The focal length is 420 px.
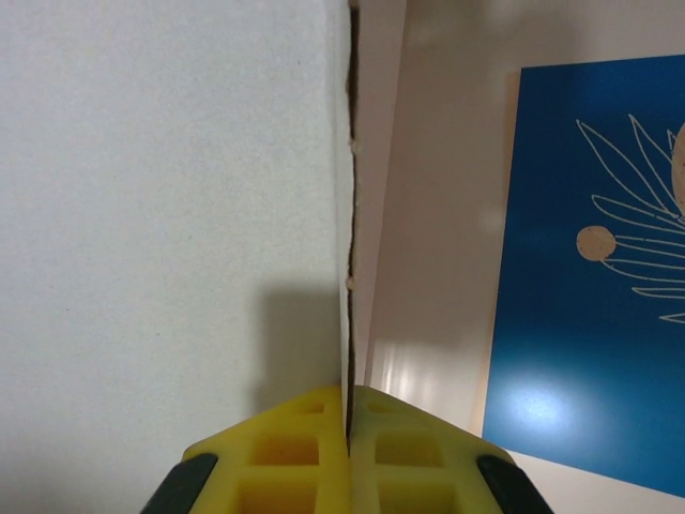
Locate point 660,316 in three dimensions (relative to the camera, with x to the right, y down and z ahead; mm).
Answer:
(309, 57, 401)

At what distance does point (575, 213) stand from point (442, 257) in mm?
144

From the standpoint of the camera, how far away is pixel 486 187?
18.62 inches

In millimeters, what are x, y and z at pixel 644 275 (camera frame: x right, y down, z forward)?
(298, 18, 408)

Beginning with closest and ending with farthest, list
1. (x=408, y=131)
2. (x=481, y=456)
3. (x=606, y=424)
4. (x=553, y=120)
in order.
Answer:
1. (x=481, y=456)
2. (x=606, y=424)
3. (x=553, y=120)
4. (x=408, y=131)

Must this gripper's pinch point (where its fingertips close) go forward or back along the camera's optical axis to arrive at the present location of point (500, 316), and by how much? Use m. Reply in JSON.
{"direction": "forward", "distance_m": 0.365}

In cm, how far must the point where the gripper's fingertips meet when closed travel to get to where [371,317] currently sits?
42.4

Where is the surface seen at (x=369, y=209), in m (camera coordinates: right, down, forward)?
(0.031, -0.051, 0.448)

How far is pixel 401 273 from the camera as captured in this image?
1.658ft

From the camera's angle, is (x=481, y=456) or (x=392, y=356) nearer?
(x=481, y=456)

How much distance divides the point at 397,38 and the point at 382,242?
23.4 centimetres

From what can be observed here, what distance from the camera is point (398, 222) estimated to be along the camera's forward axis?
511 millimetres

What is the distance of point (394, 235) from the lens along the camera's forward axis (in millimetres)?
512

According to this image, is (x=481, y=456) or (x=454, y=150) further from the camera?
(x=454, y=150)

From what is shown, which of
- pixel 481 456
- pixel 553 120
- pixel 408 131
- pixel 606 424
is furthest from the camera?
pixel 408 131

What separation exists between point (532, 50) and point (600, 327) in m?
0.306

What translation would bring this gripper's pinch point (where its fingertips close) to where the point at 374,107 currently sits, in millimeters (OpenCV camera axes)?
(33, -185, 333)

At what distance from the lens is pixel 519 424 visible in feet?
1.458

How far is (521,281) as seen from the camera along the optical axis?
452 mm

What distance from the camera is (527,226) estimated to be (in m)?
0.454

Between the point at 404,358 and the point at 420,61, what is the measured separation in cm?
35.9

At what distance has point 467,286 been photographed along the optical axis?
0.475 m

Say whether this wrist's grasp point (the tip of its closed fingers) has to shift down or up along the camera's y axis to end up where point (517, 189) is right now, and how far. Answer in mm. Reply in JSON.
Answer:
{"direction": "up", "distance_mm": 108}

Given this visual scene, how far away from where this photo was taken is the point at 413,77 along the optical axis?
51.3 centimetres

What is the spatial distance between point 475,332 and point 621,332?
13.9 centimetres

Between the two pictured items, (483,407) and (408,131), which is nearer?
(483,407)

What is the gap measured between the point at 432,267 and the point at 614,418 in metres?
0.234
